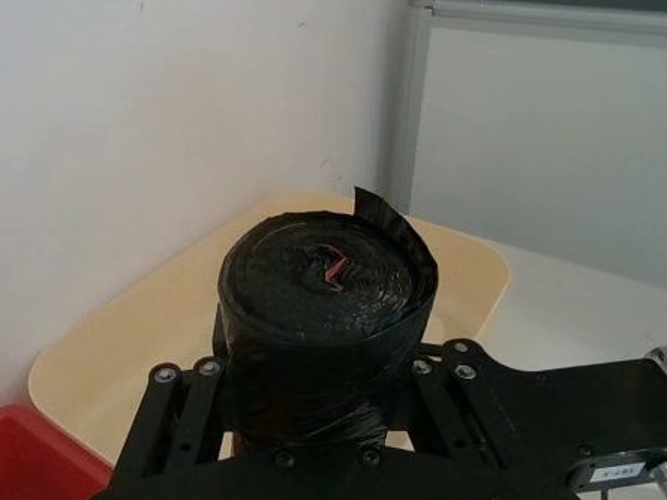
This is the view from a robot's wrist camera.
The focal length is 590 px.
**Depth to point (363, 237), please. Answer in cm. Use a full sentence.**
The distance from the camera to point (363, 237) is 15.7 cm.

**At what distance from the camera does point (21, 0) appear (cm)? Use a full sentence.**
The z-distance from the camera to point (21, 0) is 32.1 cm.

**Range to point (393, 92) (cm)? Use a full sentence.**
The camera is separated from point (393, 92) by 95.0 cm.

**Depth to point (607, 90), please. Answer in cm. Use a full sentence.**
From where the picture was taken, point (607, 90) is about 81.0 cm away.

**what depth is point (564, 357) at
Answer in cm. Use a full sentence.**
Seen from the camera, point (564, 357) lies at a depth of 58.7 cm.

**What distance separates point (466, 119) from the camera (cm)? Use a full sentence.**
The camera depth at point (466, 119) is 90.2 cm.

